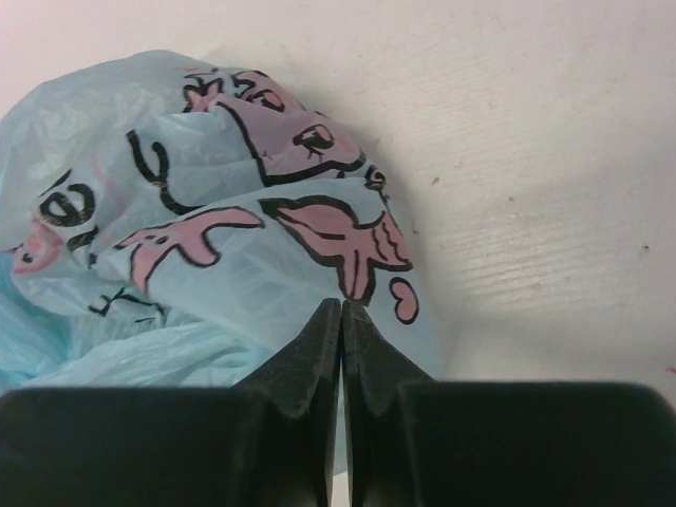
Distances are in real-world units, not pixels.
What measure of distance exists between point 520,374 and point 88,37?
0.490m

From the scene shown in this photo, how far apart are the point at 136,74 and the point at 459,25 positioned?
0.193 meters

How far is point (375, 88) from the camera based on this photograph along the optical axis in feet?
0.920

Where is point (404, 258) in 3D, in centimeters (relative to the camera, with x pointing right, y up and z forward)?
(3.6, -0.3, 24.9)

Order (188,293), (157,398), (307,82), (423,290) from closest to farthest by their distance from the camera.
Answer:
(157,398)
(188,293)
(423,290)
(307,82)

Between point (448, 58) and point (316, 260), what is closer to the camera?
point (316, 260)

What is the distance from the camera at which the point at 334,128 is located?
263 millimetres

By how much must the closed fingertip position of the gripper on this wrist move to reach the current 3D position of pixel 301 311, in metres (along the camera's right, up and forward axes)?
(-0.017, -0.007, 0.054)

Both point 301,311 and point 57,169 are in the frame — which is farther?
point 57,169

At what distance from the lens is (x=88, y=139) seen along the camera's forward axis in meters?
0.264

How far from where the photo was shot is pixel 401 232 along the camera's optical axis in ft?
0.864

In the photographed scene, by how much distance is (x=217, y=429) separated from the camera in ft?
0.101

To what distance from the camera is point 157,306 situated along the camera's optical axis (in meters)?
0.225

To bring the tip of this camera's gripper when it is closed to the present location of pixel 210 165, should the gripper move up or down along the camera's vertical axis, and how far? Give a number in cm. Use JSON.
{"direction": "up", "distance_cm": 6.5}

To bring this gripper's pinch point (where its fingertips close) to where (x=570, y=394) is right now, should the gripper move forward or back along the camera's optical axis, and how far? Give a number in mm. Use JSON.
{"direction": "back", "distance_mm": 118}

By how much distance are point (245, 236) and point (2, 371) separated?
0.531ft

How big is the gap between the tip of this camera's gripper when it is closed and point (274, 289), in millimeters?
61

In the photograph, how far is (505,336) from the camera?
229 mm

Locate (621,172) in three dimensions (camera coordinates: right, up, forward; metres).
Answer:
(0.132, 0.038, 0.209)

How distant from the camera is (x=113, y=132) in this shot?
10.24 inches

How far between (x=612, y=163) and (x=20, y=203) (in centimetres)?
31.5

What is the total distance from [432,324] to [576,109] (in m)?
0.131

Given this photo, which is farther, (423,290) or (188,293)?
(423,290)

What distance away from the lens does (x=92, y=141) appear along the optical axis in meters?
0.262

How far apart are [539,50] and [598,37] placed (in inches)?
1.07

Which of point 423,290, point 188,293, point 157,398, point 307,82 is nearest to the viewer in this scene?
point 157,398

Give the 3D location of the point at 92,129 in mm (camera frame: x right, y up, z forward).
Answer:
(-141, 71, 265)
